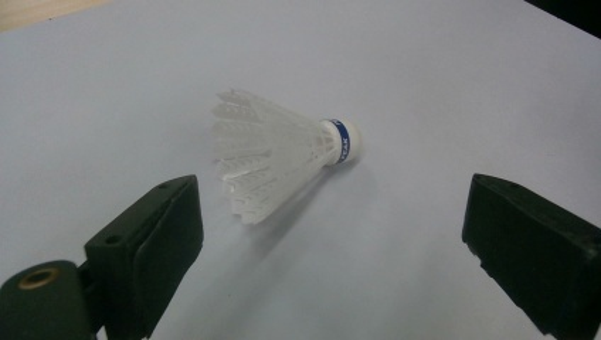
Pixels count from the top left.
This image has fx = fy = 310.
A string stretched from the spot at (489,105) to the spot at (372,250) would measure 6.5 inches.
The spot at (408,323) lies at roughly 5.8 inches from the camera.
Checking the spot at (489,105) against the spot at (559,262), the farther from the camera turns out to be the spot at (489,105).
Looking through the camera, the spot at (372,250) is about 6.4 inches away.
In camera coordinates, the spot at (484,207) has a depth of 3.4 inches.
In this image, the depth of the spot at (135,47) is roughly 8.3 inches.
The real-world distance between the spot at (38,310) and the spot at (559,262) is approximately 3.9 inches.
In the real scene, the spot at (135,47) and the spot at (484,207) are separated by 9.0 inches, point to point.
